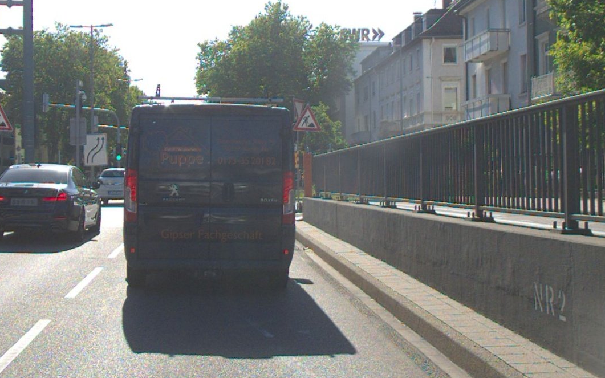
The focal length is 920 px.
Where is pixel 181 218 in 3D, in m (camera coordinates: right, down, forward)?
(-1.38, 0.32, 10.44)

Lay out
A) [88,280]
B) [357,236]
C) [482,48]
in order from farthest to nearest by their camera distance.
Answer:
1. [482,48]
2. [357,236]
3. [88,280]

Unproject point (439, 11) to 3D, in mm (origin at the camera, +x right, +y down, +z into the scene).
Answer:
(11293, -13971, 76641)

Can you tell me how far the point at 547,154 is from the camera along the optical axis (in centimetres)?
790

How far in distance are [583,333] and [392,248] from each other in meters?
6.34

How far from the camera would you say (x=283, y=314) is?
31.0ft

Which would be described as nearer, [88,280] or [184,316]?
[184,316]

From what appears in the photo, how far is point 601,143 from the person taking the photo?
22.6 ft

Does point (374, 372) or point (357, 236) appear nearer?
point (374, 372)

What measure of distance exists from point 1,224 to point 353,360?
34.6 feet

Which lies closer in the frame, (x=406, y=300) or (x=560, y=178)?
(x=560, y=178)

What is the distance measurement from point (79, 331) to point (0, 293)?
2595 mm

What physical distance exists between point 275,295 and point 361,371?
3.91 m

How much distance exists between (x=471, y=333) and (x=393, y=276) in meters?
3.75

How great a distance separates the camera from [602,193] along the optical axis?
6928 millimetres

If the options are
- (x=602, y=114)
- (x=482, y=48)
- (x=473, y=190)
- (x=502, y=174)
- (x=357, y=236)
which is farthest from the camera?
(x=482, y=48)

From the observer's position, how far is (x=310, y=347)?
778 centimetres

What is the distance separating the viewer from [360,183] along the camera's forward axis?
17286 mm

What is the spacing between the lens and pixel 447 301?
935cm

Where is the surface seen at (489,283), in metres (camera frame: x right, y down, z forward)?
(1.67, 0.80, 8.45)

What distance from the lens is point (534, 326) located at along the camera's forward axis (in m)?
7.38

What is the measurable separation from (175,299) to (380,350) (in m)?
3.30

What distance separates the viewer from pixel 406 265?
1195 centimetres
